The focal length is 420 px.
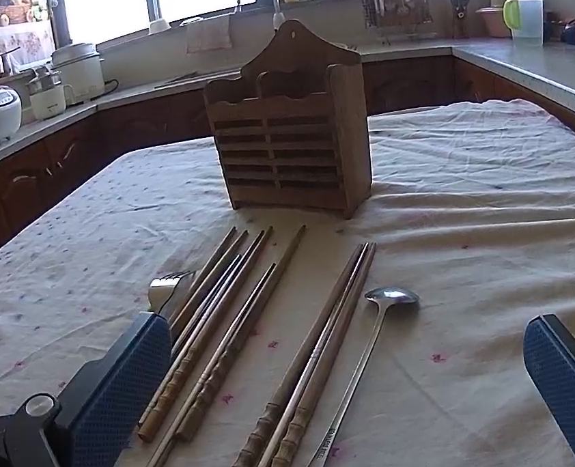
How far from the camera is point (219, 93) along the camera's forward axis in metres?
0.413

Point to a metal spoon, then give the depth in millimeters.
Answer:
[372,339], 235 millimeters

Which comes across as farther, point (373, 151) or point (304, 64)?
point (373, 151)

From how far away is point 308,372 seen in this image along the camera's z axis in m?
0.220

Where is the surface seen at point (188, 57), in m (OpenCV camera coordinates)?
(-0.519, -0.868, 1.949)

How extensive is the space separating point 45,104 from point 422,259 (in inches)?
70.11

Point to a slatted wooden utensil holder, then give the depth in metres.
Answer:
[293, 141], 0.376 metres

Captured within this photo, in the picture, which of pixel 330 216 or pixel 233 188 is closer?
pixel 330 216

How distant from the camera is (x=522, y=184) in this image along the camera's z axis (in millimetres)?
366

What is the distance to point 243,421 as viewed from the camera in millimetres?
201

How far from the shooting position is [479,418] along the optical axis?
168 millimetres

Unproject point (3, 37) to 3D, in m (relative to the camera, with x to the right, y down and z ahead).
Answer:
(-1.554, -0.963, 1.676)

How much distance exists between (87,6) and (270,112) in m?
2.425

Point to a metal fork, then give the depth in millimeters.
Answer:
(169, 289), 314 millimeters

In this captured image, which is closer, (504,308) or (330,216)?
(504,308)

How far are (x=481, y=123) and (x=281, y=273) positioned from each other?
1.393ft

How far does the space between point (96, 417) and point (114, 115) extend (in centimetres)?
173.2

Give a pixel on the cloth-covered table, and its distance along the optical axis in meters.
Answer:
(542, 203), 0.324 meters

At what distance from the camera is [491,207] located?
13.27 inches

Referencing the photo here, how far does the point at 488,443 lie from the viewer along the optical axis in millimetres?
154

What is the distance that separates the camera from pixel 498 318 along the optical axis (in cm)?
22.2
